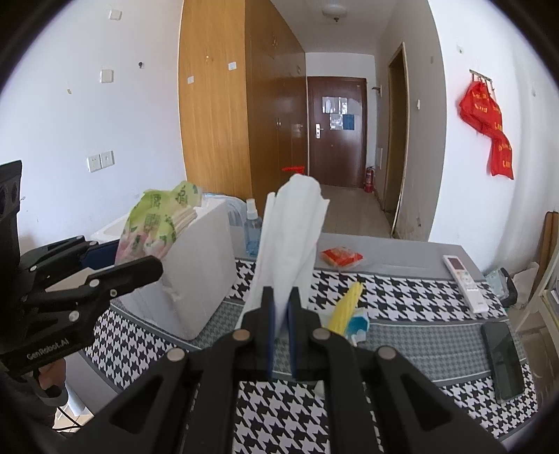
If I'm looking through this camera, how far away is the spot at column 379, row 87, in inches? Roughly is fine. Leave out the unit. 96
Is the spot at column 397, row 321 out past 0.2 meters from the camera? Yes
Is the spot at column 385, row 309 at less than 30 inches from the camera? Yes
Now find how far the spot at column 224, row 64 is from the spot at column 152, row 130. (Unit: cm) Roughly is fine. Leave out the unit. 68
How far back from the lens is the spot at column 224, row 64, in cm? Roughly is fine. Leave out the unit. 110
